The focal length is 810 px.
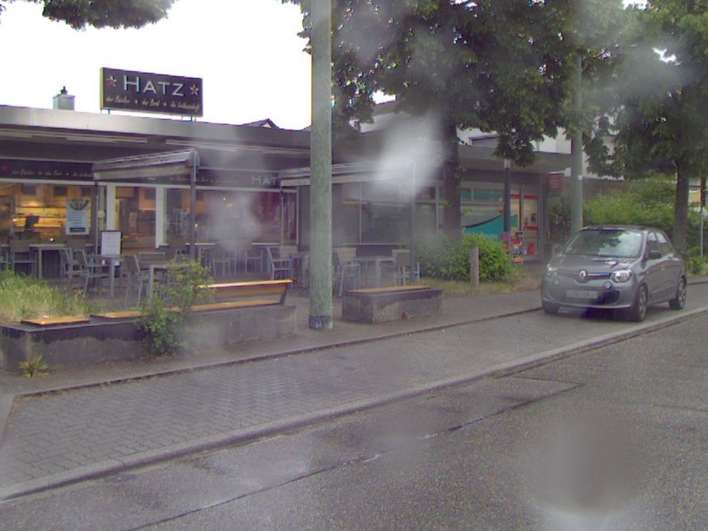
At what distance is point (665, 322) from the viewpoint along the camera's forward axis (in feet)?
43.6

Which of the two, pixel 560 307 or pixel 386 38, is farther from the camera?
pixel 386 38

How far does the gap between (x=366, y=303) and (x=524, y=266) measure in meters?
14.2

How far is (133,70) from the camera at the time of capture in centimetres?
1972

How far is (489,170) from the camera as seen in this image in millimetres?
29154

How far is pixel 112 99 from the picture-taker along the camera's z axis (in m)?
19.3

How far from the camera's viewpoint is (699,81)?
23792mm

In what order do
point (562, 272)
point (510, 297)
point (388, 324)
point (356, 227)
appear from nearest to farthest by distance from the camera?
point (388, 324)
point (562, 272)
point (510, 297)
point (356, 227)

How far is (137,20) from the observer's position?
13.1m

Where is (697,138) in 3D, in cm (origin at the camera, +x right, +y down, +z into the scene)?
(985, -356, 2430)

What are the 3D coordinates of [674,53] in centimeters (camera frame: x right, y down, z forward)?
(910, -585, 2380)

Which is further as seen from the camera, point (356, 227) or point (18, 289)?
point (356, 227)

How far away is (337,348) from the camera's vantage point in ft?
32.4

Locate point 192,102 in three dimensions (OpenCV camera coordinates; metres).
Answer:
(-4.24, -4.13, 20.64)

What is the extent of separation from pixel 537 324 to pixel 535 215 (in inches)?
753

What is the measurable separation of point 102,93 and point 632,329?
13177 mm

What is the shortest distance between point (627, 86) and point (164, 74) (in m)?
13.5

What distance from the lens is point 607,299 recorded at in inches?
547

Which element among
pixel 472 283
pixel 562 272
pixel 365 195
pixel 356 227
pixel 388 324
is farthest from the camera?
pixel 365 195

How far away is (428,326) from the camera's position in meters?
11.9

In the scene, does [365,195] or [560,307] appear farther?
[365,195]

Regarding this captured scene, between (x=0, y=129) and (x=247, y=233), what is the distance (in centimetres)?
751

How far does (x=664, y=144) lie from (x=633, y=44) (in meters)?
3.22
